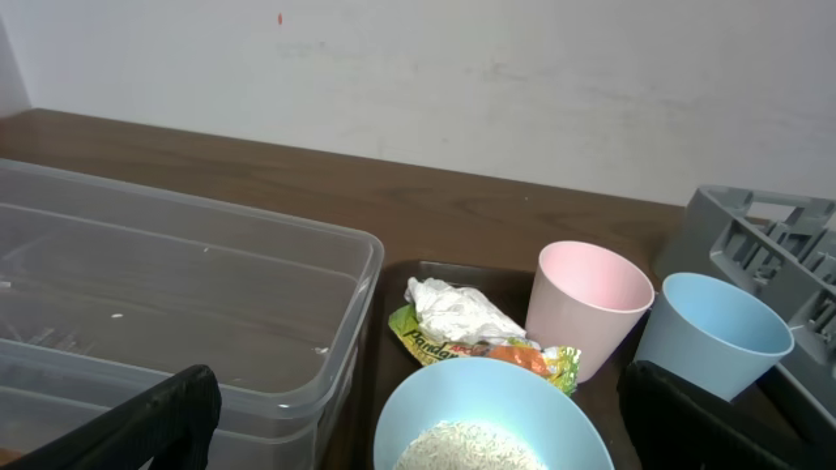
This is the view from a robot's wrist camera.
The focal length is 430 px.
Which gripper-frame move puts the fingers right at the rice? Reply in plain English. The move is 22 millimeters right, 141 millimeters down and 93 millimeters forward.
